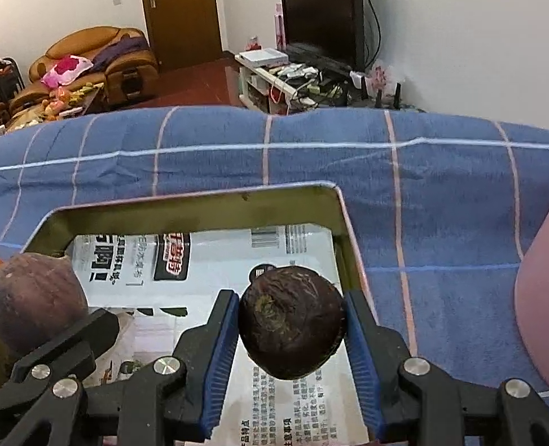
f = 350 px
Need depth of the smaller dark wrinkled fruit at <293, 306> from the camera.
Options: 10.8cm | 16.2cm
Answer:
10.8cm
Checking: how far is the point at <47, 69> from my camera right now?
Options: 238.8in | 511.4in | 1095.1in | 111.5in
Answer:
111.5in
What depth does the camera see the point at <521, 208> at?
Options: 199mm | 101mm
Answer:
199mm
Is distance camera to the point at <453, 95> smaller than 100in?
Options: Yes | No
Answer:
Yes
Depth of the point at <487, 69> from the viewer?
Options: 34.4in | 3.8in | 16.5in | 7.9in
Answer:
34.4in
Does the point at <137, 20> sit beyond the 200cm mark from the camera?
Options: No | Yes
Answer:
Yes
